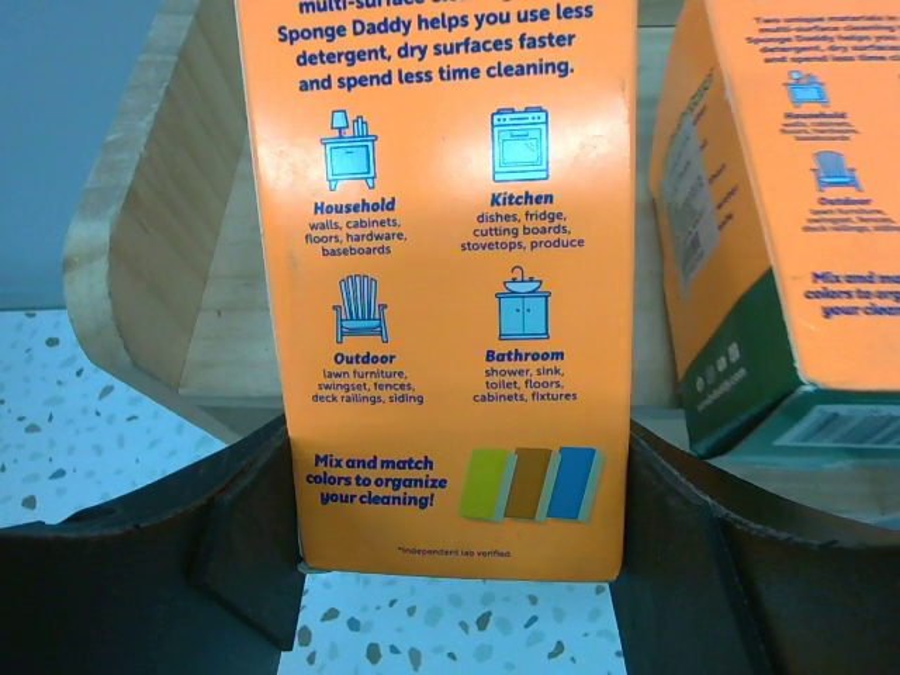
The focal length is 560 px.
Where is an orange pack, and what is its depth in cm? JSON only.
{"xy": [442, 144], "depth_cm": 10.1}
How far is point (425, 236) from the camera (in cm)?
10.4
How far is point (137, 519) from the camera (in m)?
0.07
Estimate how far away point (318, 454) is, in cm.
11.5
